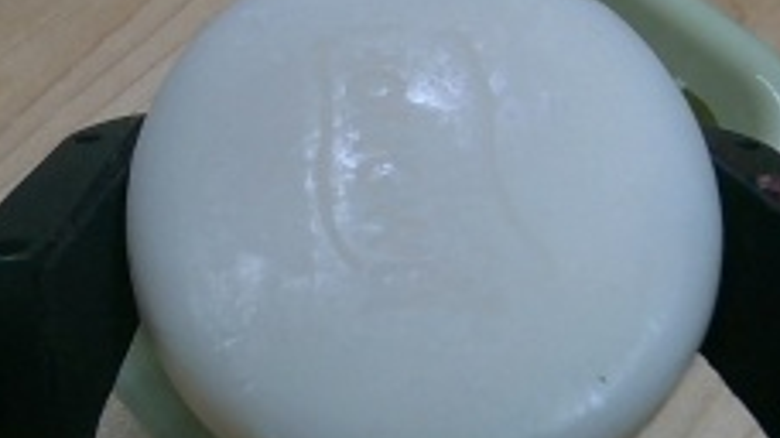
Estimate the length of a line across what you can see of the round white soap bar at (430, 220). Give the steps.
Real span: about 6.1 cm
Edges: (182, 395), (658, 61)
Apparent span = sqrt((658 - 182)^2 + (395 - 61)^2) = 581 px
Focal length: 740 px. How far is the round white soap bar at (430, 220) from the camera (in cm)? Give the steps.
Distance from the camera = focal length * real span / apparent span = 740 * 6.1 / 581 = 7.8 cm
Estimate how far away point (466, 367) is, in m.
0.067
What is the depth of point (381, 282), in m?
0.070
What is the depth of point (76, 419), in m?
0.072
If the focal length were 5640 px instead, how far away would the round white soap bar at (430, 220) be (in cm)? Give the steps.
Distance from the camera = focal length * real span / apparent span = 5640 * 6.1 / 581 = 59.2 cm
